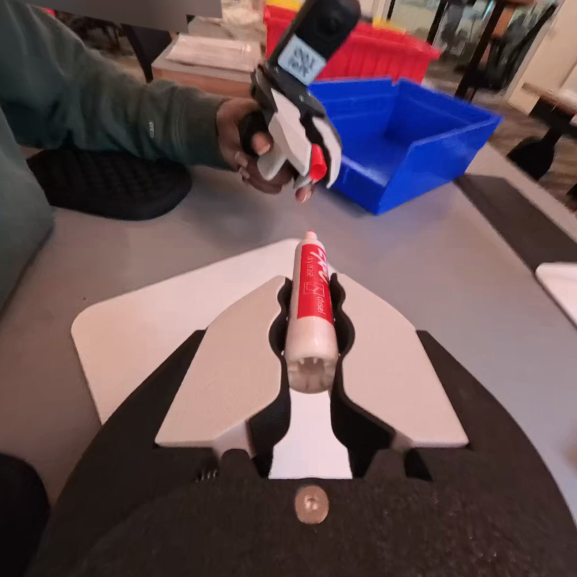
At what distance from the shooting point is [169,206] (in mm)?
358

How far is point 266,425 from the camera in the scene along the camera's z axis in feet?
0.227

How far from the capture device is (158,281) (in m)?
0.284

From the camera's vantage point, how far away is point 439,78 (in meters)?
4.533

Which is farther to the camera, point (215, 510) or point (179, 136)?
point (179, 136)

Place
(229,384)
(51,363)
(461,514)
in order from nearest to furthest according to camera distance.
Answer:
(461,514) < (229,384) < (51,363)

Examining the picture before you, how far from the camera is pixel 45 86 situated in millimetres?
340

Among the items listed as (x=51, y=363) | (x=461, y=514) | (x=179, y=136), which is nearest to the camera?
(x=461, y=514)

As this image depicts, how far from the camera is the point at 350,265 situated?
0.326 metres

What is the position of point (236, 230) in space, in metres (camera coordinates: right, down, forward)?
(-0.058, -0.066, 0.348)

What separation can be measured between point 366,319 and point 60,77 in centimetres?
43.6

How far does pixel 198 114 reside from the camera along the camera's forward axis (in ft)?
1.093

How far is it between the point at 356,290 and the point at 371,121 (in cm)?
57.5

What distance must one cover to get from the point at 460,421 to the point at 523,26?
18.890ft

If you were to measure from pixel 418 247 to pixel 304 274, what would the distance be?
0.943 feet

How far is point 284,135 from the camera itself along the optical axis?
23.5cm

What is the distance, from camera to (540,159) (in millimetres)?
2005

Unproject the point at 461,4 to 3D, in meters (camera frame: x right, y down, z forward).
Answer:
(1.524, -2.462, 2.532)

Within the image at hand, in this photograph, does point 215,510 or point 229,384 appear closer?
point 215,510

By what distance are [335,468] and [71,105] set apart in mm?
460

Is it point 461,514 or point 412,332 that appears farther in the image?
point 412,332

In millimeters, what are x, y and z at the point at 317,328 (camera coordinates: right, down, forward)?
(10, 13, 94)

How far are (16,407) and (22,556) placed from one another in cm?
9.1
